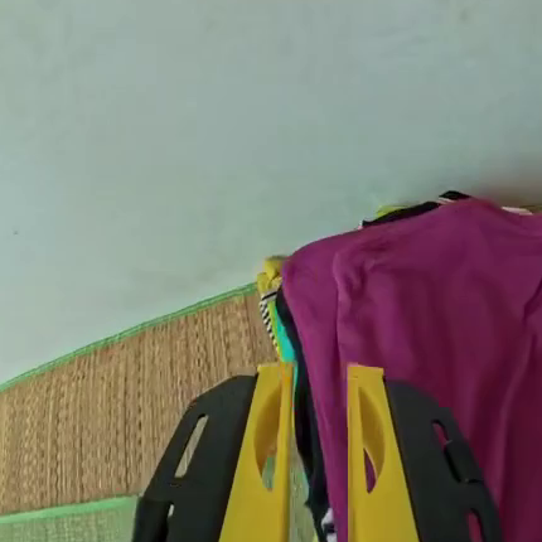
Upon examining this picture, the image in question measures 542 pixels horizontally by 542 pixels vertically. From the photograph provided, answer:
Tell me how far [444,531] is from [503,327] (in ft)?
0.881

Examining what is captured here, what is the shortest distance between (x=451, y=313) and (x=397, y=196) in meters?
0.221

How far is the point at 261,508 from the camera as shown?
0.204ft

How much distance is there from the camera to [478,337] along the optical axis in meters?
0.256

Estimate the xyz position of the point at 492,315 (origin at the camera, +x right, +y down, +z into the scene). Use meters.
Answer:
(0.192, 0.030, 0.267)

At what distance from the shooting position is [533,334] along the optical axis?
9.96 inches

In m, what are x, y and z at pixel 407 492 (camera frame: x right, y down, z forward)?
(0.030, 0.047, 0.062)

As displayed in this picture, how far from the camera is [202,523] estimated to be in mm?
59

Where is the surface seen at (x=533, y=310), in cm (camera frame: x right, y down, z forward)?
(23.9, 2.2, 26.5)

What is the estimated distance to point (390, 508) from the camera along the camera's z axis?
0.058 metres

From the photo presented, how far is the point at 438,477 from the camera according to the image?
64 mm

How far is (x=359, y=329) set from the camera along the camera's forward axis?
266 millimetres

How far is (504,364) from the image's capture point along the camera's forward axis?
24.0cm

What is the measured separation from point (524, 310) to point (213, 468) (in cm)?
31.3

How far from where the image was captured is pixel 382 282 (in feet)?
0.943

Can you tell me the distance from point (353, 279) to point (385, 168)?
195mm
